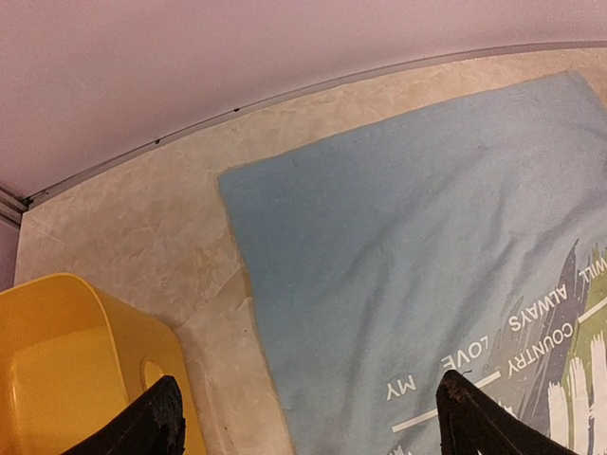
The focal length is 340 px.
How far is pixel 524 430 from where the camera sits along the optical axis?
0.055 metres

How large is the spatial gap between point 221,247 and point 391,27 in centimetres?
30.1

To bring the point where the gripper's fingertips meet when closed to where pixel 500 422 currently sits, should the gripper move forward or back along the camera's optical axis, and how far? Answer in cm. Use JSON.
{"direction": "back", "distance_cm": 3.4}

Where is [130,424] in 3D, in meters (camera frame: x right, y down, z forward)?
(-0.042, 0.047, 0.064)

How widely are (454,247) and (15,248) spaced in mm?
590

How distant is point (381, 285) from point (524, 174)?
182mm

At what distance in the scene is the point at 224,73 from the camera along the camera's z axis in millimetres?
335

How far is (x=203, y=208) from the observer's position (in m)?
0.318

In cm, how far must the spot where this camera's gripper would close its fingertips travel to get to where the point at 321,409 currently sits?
16.2

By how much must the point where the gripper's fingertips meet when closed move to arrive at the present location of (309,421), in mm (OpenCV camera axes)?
(3, 97, 134)

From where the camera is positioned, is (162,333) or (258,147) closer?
(162,333)

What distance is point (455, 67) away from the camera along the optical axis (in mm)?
342

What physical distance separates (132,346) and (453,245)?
252mm

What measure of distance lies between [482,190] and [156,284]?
316 millimetres

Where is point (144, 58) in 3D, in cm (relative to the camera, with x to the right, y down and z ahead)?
(-16.4, -17.4, 28.6)

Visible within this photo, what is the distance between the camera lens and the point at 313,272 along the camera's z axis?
0.901 feet

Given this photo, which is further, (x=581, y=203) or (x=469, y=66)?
(x=469, y=66)

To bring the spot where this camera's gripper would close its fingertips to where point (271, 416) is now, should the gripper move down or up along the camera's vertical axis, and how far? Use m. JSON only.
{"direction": "down", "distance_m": 0.097}

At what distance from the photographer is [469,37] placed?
0.346 meters

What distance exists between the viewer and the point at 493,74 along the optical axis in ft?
1.082

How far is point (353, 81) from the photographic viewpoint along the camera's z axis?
0.355 metres

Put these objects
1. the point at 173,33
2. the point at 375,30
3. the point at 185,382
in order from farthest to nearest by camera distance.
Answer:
the point at 375,30 → the point at 173,33 → the point at 185,382

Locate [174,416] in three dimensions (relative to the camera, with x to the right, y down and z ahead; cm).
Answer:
(-4.0, 5.8, 8.7)

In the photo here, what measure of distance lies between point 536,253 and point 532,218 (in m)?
0.034

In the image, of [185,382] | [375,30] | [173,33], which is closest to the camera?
[185,382]

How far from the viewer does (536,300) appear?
0.754ft
